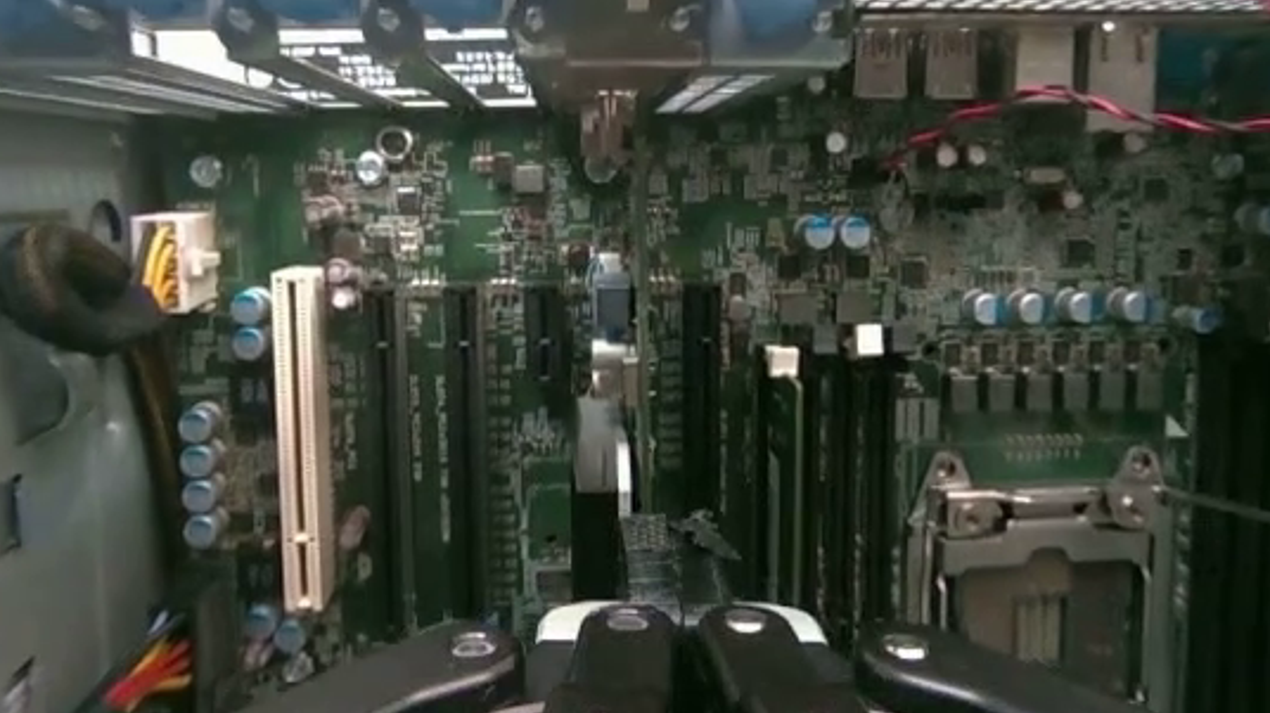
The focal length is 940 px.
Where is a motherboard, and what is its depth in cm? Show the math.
Location: (889, 328)
Edge pixels: (179, 357), (1195, 366)
Apparent size = √((1195 − 179)² + (366 − 357)²) = 1016 px
Actual size ≈ 27.3 cm
Depth = focal length × actual size / apparent size = 940 × 27.3 / 1016 = 25.3 cm
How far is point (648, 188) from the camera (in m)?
0.24
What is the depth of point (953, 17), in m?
0.21
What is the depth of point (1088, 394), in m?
0.25
